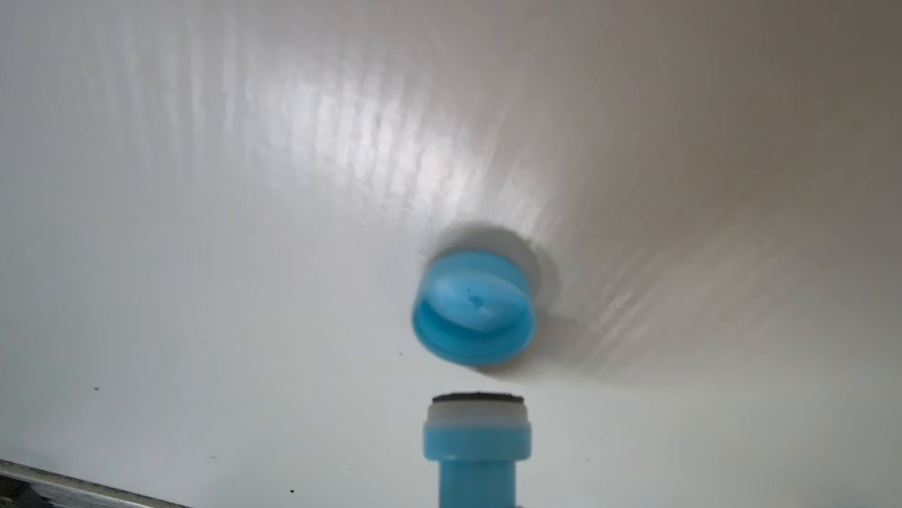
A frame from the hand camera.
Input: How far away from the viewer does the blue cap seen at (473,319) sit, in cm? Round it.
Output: Close to 9cm.
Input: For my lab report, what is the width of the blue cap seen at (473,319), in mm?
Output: About 26mm, judging by the image.
